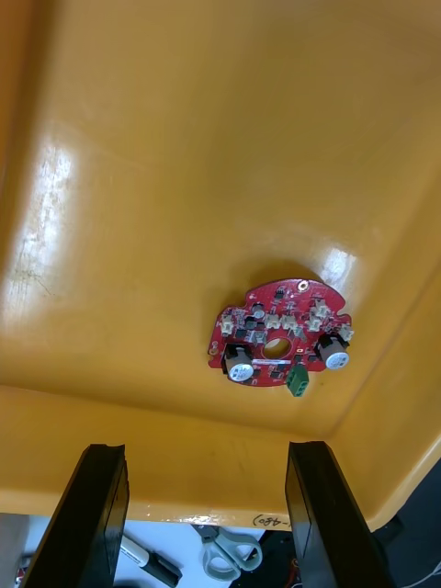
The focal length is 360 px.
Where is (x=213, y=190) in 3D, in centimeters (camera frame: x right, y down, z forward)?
(0.1, -5.1, 19.4)

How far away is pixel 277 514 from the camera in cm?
22.5

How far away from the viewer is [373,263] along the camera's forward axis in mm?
232

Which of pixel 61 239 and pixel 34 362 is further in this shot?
pixel 34 362

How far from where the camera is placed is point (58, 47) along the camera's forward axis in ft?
0.507

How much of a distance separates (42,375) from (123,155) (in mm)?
142

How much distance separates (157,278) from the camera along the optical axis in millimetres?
210

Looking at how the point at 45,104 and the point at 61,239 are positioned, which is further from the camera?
the point at 61,239

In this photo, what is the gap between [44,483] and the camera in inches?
7.49

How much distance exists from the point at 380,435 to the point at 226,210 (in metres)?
0.194

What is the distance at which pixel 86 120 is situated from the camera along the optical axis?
169 mm

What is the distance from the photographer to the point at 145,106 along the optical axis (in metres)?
0.171

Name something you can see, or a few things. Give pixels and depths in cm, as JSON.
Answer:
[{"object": "circuit board", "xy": [278, 335], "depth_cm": 23.1}]

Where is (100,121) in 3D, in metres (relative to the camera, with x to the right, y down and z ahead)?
(-0.053, -0.078, 0.170)

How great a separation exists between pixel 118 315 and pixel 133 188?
0.075 meters

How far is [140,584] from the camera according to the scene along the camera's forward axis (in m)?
0.344

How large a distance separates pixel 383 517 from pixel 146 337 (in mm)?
207

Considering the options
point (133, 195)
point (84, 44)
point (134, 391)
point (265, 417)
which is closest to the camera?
point (84, 44)
